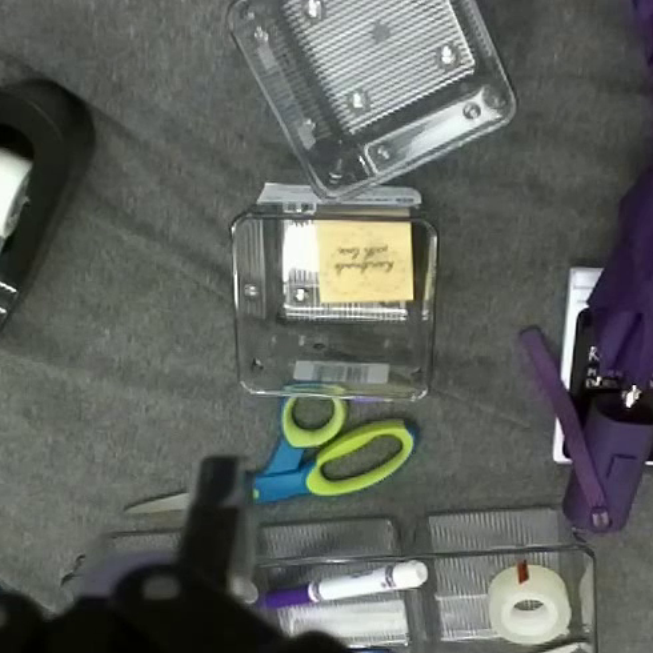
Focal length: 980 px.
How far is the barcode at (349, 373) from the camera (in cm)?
51.6
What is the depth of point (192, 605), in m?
0.112
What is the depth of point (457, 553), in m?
0.615
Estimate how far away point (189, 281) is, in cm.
56.0
